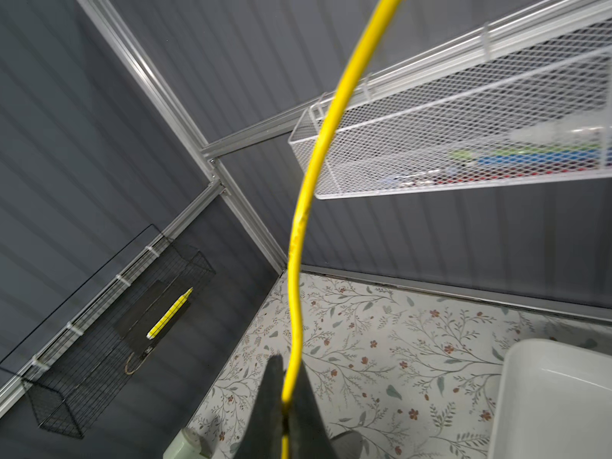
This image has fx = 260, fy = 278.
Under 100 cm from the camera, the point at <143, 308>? Yes.
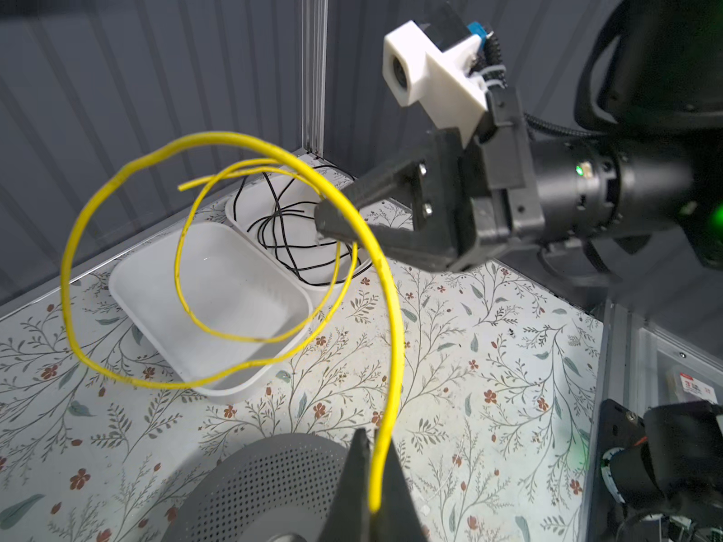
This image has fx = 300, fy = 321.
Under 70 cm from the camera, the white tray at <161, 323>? Yes.
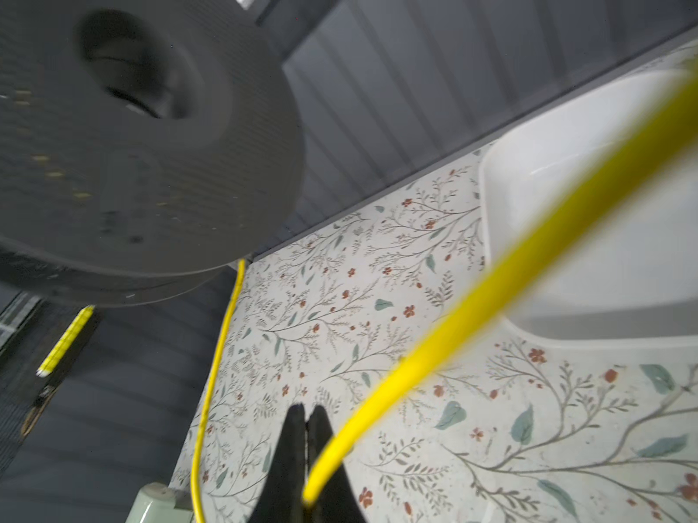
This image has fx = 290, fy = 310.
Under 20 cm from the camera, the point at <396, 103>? No.
